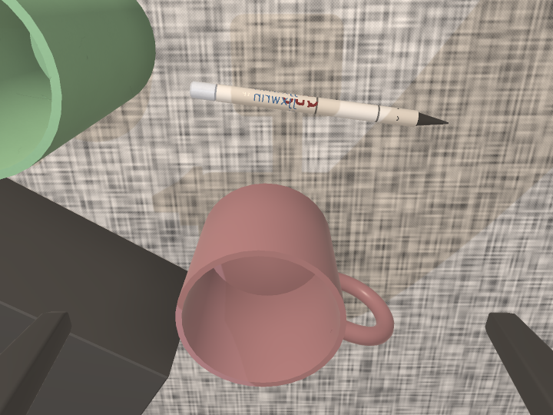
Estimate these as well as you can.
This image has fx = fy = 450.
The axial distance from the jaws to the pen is 0.169 m.
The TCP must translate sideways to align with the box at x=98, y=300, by 0.093 m to the left.
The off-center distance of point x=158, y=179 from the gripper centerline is 0.072 m to the left.
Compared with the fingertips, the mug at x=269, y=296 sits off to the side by 0.005 m to the left.
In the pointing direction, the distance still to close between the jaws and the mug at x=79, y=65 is 0.084 m.
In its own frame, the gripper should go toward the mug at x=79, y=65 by 0.066 m to the left and 0.033 m up.
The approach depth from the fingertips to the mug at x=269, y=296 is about 0.165 m.
